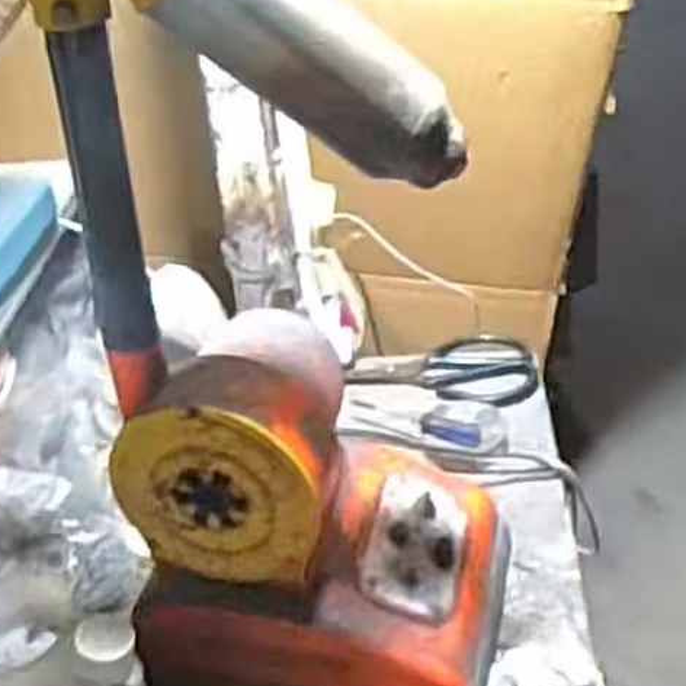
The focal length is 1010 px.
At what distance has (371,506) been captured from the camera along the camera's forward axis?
701 millimetres

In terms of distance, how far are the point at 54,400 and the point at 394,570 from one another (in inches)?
12.73

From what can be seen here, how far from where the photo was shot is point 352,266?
100.1cm

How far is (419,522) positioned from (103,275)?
11.05 inches

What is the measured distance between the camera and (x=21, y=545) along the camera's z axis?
0.779m

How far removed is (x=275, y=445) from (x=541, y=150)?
0.498 metres

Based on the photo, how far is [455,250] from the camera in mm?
1005

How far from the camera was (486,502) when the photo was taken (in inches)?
29.95

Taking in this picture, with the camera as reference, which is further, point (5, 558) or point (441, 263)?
point (441, 263)

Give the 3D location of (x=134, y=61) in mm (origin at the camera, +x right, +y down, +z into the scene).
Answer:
(-191, -257, 903)

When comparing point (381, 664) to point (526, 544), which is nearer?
point (381, 664)

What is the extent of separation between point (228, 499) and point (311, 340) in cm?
12.3

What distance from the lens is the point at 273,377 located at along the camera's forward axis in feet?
1.974

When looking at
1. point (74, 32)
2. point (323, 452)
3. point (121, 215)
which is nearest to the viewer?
point (74, 32)

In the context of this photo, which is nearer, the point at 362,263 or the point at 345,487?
the point at 345,487

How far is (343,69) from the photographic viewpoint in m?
0.493

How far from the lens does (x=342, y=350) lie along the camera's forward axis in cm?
94.8

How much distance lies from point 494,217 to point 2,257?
48.2cm

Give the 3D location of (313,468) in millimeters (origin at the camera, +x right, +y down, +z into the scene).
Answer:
(-17, 72, 588)

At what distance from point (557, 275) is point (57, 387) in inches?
20.26

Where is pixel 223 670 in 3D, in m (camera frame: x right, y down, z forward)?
(-0.077, 0.209, 0.654)

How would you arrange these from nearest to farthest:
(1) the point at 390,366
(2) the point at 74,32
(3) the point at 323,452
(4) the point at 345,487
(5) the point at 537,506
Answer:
(2) the point at 74,32
(3) the point at 323,452
(4) the point at 345,487
(5) the point at 537,506
(1) the point at 390,366

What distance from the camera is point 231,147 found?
853 millimetres
